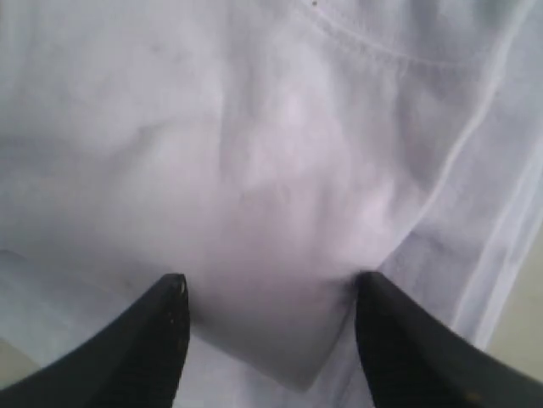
Operator: What's the distance between the point at (121, 343) and the point at (426, 257)?
A. 0.058 meters
B. 0.085 meters
C. 0.183 meters
D. 0.125 meters
Robot: B
Operator: what is distance between the point at (171, 354) and the point at (498, 345)
A. 0.054 meters
B. 0.094 meters
C. 0.163 meters
Robot: B
Operator: Depth check: is the point at (498, 345) in front of the point at (121, 343) from the camera's point of view?
A. No
B. Yes
Robot: A
Operator: If I drew a straight line from the point at (388, 130) to the point at (372, 364), how long would it be?
A. 0.034 meters
B. 0.019 meters
C. 0.111 meters
D. 0.062 meters
Robot: D
Operator: At what distance from the camera does the point at (171, 354) appear?
A. 0.102 meters
B. 0.058 meters
Robot: A
Operator: camera to the point at (372, 364) distance pls
A. 0.213 meters
B. 0.105 meters
Robot: B
Operator: How far away does the point at (191, 371) sit from the point where this was shot?
A. 0.073 meters
B. 0.261 meters
C. 0.138 meters
Robot: C
